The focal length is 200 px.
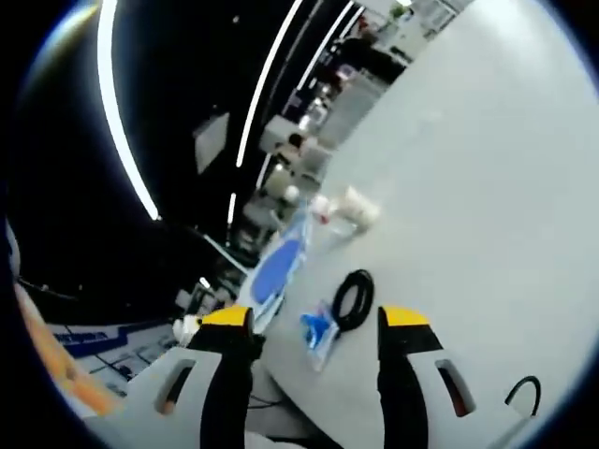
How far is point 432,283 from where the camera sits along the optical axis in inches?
7.40

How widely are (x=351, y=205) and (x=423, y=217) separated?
0.146m

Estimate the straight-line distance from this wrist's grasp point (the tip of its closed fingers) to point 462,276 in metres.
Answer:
0.146

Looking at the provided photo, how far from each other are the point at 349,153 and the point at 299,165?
2.803 meters

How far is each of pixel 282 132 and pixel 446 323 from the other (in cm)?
509.7

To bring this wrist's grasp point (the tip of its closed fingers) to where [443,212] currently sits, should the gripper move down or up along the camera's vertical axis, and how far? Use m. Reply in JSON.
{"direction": "up", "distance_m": 0.063}

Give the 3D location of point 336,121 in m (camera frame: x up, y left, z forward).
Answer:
(0.593, -0.156, 1.100)

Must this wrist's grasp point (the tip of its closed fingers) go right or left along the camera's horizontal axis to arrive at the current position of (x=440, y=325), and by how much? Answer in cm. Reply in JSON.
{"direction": "right", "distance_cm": 12.0}

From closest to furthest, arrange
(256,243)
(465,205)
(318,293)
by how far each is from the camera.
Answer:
(465,205)
(318,293)
(256,243)

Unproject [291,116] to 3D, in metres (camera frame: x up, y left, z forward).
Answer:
(1.953, 0.364, 3.436)

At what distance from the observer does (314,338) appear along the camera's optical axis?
0.285m

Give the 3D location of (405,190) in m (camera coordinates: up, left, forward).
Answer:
(0.052, -0.172, 0.330)

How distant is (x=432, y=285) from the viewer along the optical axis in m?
0.187

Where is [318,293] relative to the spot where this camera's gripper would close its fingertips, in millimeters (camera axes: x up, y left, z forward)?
(-127, -8, 337)

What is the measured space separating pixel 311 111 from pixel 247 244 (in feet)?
12.075

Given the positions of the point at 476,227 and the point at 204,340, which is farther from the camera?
the point at 476,227

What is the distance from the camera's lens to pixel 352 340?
26.2 centimetres

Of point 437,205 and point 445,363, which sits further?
point 437,205

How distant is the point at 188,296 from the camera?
376.9 cm

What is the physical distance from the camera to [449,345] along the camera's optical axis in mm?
124

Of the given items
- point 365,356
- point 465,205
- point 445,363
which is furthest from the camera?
point 365,356

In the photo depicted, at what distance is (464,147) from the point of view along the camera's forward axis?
21.6 centimetres

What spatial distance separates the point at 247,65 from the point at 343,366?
12.959 feet

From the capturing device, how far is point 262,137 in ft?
15.339

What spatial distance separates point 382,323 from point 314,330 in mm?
259

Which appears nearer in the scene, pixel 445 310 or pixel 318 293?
pixel 445 310

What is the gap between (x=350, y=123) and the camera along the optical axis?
1069 millimetres
